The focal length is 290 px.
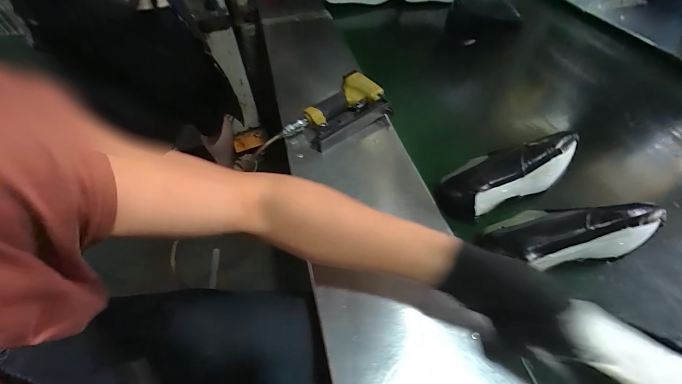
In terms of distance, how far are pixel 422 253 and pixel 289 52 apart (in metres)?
0.954

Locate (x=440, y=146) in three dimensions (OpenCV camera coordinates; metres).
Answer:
(0.549, -0.254, 1.610)

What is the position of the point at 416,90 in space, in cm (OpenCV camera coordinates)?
(32.6, -43.9, 125.8)

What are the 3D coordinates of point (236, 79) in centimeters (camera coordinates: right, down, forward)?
(-45.8, -49.4, 127.8)

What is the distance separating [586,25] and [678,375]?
1.640 meters

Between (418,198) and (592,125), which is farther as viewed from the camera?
(592,125)

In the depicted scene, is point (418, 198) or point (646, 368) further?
point (418, 198)

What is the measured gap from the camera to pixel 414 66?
3.639ft

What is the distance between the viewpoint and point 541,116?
69.78 inches

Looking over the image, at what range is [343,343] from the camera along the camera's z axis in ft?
1.187

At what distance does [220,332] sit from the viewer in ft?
1.435

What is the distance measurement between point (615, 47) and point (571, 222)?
157.2 centimetres

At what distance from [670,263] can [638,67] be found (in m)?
1.534

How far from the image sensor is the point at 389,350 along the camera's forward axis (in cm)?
35.6

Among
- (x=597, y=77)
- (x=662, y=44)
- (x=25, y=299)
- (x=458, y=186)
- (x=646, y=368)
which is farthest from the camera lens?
(x=597, y=77)

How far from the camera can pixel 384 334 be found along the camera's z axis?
365 mm

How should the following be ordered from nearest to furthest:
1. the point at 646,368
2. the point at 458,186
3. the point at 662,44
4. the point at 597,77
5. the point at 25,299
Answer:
the point at 25,299
the point at 646,368
the point at 458,186
the point at 662,44
the point at 597,77

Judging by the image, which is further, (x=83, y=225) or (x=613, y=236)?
(x=613, y=236)

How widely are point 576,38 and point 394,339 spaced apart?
1.734 m

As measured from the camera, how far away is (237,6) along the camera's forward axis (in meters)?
1.197

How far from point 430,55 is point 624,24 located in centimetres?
71.7

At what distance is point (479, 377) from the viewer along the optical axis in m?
0.334

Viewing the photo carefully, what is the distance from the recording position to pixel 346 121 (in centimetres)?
57.2
